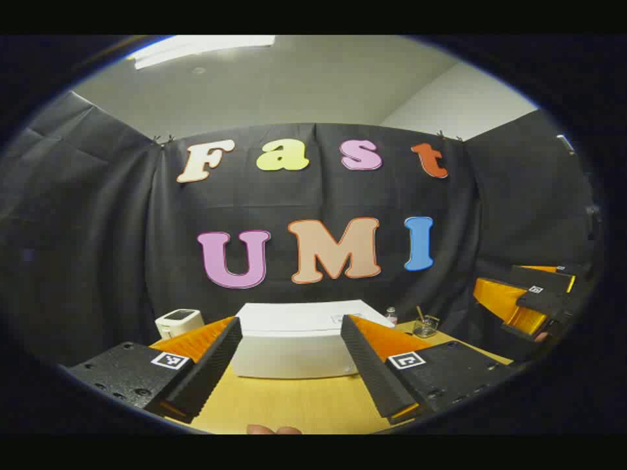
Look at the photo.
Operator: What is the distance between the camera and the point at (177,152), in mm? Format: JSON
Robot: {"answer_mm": 750}
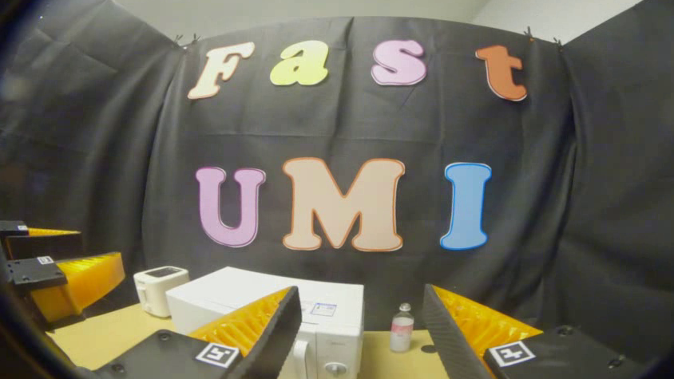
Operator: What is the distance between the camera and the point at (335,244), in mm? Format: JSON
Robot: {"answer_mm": 744}
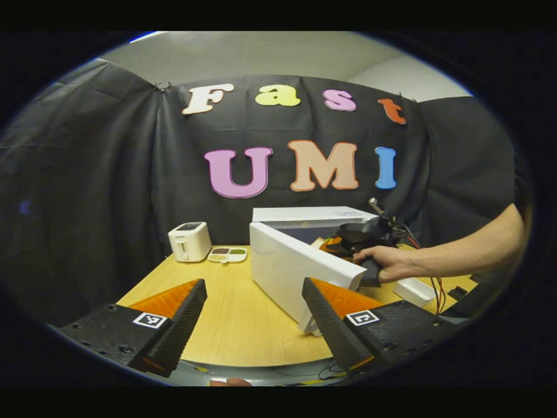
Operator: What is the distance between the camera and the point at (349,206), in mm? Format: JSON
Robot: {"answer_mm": 909}
